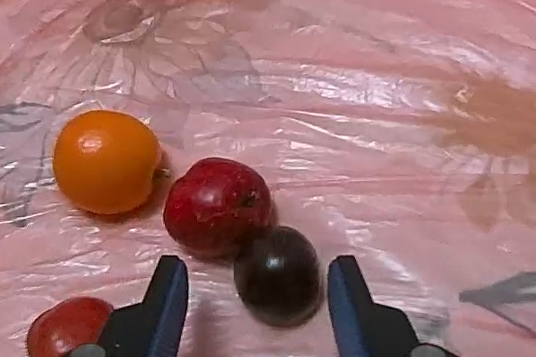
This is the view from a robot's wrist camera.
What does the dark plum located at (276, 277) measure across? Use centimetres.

The dark plum located at (276, 277): about 2.6 centimetres.

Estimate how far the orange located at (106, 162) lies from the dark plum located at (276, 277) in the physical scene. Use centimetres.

I get 7.1 centimetres.

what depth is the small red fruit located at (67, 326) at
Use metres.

0.115 metres.

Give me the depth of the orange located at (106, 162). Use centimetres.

Maybe 15.4 centimetres.

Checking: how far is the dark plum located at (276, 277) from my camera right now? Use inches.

I'd estimate 5.0 inches.

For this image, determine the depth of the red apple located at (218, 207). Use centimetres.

13.9 centimetres, roughly.

